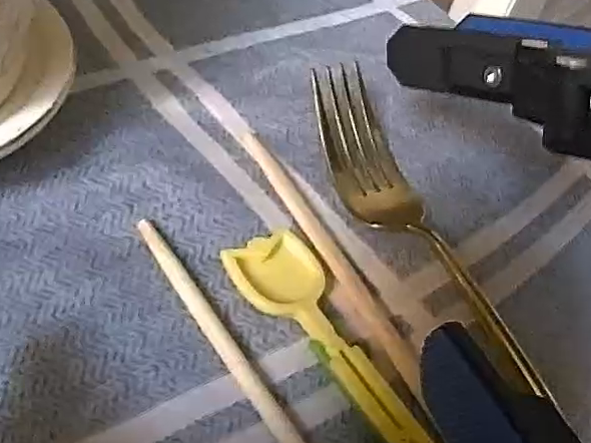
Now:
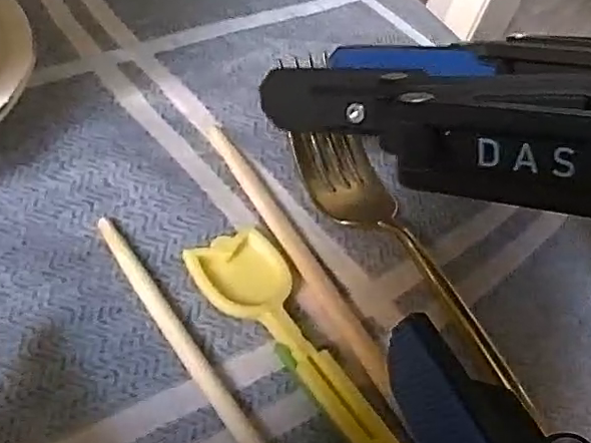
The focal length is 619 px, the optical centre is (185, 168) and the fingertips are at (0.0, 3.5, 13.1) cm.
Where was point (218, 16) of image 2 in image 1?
[248, 26]
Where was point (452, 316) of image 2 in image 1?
[479, 317]
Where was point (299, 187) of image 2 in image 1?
[330, 192]
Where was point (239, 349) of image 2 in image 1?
[274, 345]
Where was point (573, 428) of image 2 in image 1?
out of view
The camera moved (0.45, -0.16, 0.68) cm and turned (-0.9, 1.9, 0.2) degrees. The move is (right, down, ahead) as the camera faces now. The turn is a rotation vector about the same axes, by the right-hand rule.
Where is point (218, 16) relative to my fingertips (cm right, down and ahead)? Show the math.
In image 1: (248, 26)
Lens distortion: small
Without the rotation = (248, 26) rotated by (0.9, -1.9, -0.2) degrees = (227, 16)
Parallax in x = 227 - 218 = 9 px, too small to triangulate
Depth ≈ 23.7 cm
Right of the camera = (x - centre x) * depth / focal length = (218 - 185) * 23.7 / 619 = 1.3 cm
Down from the camera = (y - centre y) * depth / focal length = (16 - 168) * 23.7 / 619 = -5.8 cm
Offset = (right, down, depth) - fingertips = (1.3, -5.8, 23.7) - (0.0, 3.5, 13.1) = (1.3, -9.3, 10.6) cm
Between the fingers? no
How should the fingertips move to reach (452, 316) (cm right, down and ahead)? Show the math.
In image 1: (479, 317)
Lens distortion: too large to triangulate
Depth ≈ 16.2 cm
Right of the camera ≈ 7.6 cm
Down from the camera ≈ 4.2 cm
Offset = (right, down, depth) - fingertips = (7.6, 4.2, 16.2) - (0.0, 3.5, 13.1) = (7.6, 0.7, 3.1) cm
Between the fingers? no
